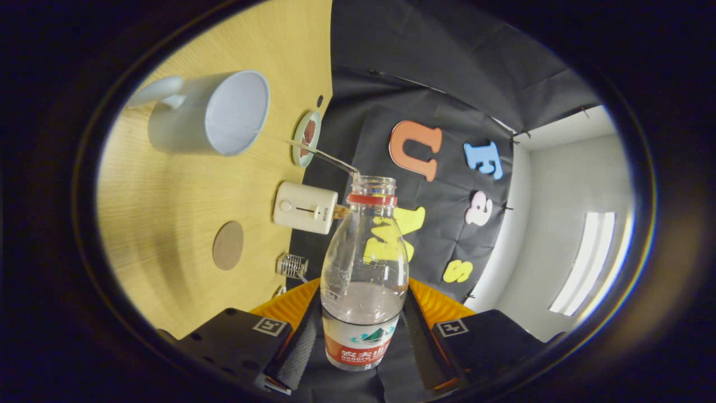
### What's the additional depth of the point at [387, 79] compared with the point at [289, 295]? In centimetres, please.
63.7 cm

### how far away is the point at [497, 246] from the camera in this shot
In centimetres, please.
123.7 cm

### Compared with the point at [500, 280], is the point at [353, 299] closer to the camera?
Yes

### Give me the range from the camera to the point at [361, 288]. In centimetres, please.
9.7 cm

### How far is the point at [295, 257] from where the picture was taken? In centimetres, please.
62.3 cm

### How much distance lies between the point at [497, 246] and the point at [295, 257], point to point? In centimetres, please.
153.1 cm

